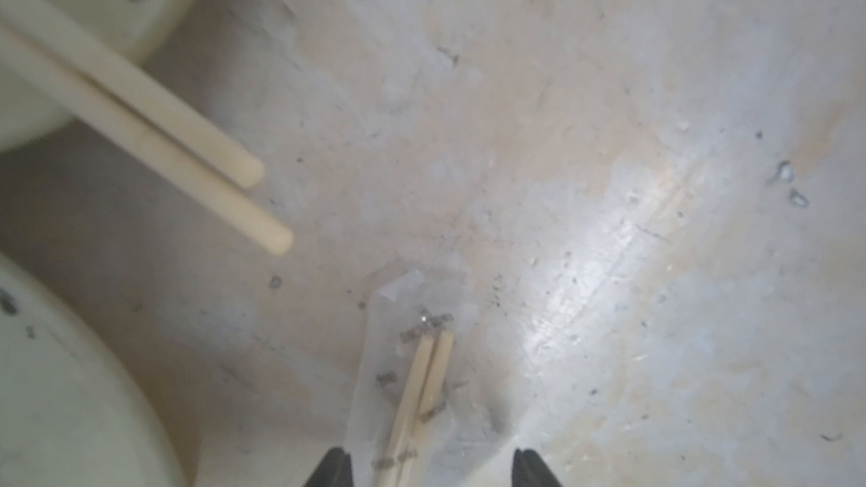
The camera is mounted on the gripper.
Does reaching the pale chopstick at (177, 113) mean moving the hand left or right?
A. right B. left
B
Identify whether the end effector should move up or down in the wrist image to point at the pale chopstick at (177, 113).
A. up B. down
A
Could you estimate how far the pale chopstick at (177, 113) is from the camera?
A. 0.2 inches B. 0.5 inches C. 1.1 inches D. 2.3 inches
D
